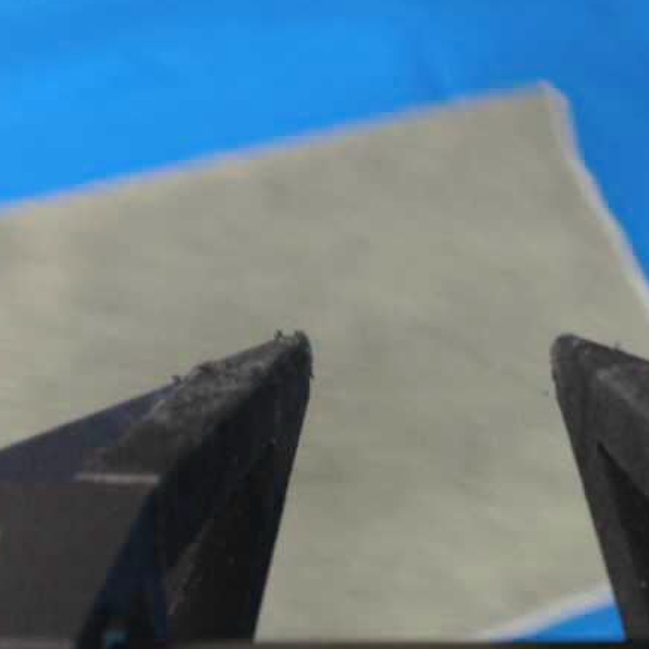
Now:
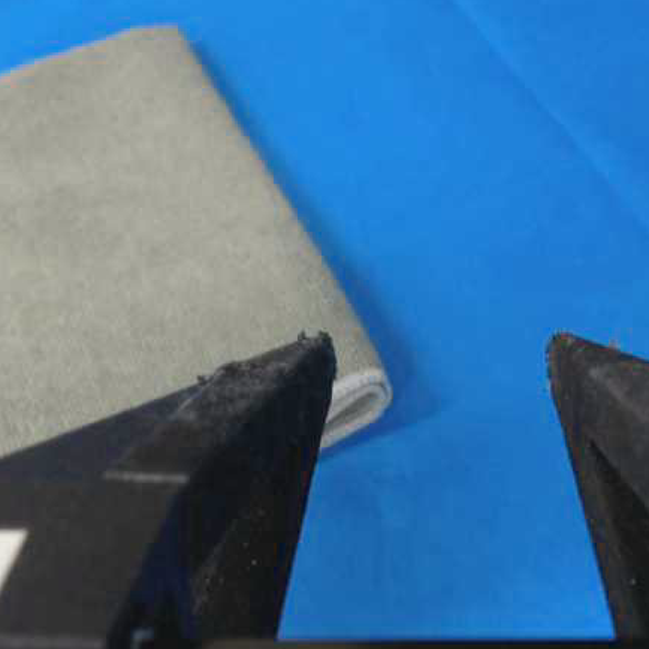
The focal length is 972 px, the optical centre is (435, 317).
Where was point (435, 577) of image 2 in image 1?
out of view
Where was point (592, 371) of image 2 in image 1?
on the gripper
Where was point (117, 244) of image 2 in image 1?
hidden
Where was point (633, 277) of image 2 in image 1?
hidden
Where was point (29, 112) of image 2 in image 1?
out of view
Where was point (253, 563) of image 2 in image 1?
on the gripper
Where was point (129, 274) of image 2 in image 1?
hidden
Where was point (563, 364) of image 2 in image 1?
on the gripper
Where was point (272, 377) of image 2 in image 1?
on the gripper
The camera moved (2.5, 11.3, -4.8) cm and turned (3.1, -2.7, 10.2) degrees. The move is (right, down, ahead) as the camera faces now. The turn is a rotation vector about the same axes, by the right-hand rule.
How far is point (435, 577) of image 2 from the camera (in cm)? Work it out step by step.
Same point in image 1: out of view, so can't triangulate
Depth ≈ 32.0 cm
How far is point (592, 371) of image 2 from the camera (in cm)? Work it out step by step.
Same point in image 1: it moves with the camera, so can't triangulate
Depth ≈ 13.0 cm
